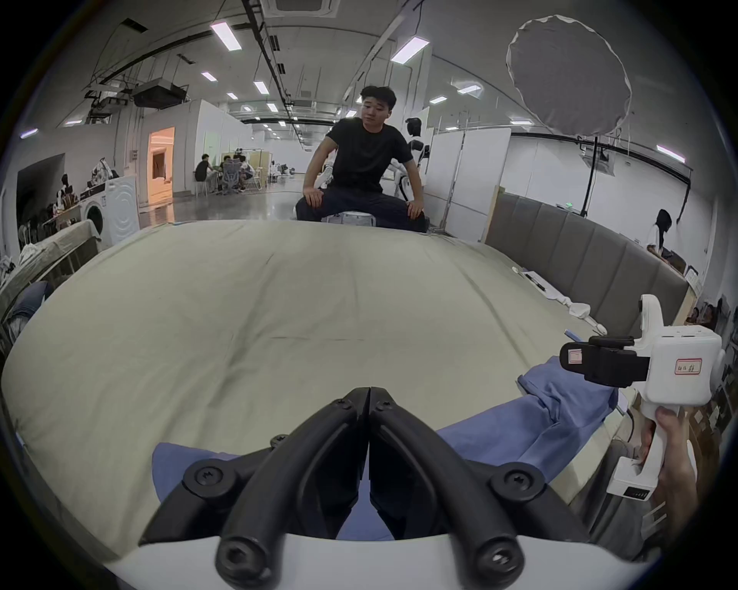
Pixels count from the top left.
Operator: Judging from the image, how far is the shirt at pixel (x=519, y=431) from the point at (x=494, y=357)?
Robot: 16.4 cm.
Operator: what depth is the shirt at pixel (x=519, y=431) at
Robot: 19.7 cm.
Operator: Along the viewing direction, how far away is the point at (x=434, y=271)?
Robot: 65.0 cm.
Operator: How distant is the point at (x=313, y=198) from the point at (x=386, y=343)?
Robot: 102.6 cm.
